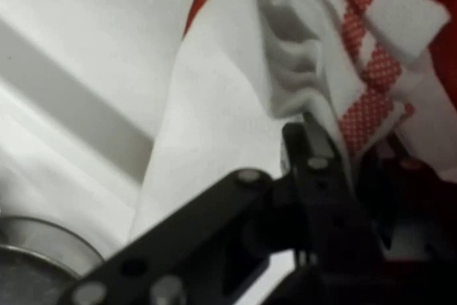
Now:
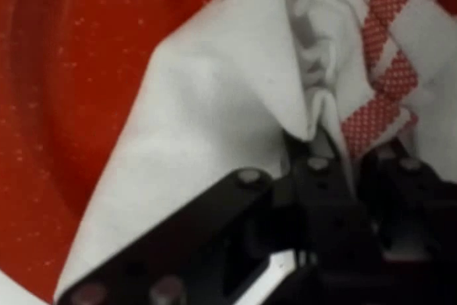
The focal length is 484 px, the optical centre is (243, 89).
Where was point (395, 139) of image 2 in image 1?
moved
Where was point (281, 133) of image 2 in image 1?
moved
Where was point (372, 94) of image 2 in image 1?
moved
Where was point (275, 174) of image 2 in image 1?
moved
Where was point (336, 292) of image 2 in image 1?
on the gripper
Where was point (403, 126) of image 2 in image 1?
moved
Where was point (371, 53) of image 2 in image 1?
moved
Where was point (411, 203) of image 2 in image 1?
on the gripper
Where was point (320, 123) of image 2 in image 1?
moved
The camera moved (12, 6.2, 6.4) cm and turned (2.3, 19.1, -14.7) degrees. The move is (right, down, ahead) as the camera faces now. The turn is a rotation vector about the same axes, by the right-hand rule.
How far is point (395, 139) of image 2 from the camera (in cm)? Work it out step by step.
Same point in image 1: it moved, so can't triangulate
Depth: about 14.6 cm
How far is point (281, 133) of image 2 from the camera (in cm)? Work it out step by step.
Same point in image 1: it moved, so can't triangulate
Depth: about 15.1 cm
